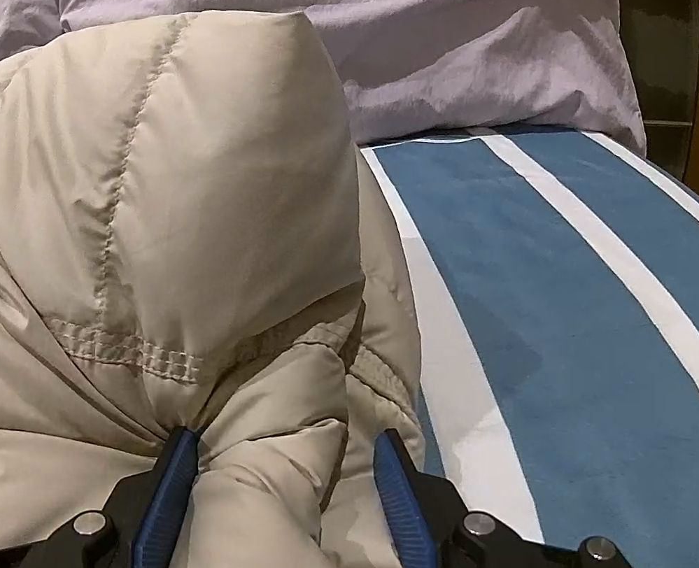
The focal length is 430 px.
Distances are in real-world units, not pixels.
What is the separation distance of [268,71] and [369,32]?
29.2 cm

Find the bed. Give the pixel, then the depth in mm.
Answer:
[603,301], 197 mm

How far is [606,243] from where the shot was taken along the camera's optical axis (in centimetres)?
23.5

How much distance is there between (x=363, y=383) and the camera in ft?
0.384

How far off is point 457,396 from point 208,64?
145 millimetres

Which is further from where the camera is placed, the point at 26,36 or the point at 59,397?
the point at 26,36

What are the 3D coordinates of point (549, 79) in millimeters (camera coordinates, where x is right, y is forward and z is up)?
(209, 373, 212)

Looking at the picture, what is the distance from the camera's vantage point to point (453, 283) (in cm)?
22.0

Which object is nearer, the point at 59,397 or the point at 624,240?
the point at 59,397

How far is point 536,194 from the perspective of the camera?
288 millimetres

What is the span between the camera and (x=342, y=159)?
0.108m

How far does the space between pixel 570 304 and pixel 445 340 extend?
71mm

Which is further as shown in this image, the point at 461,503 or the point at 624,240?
the point at 624,240

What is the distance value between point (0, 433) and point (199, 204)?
0.079m

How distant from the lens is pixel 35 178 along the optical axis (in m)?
0.094

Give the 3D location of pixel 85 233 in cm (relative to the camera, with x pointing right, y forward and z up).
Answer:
(-6.4, 9.2, 1.4)

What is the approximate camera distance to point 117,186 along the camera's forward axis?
0.093m

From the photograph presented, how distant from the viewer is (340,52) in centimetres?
33.2
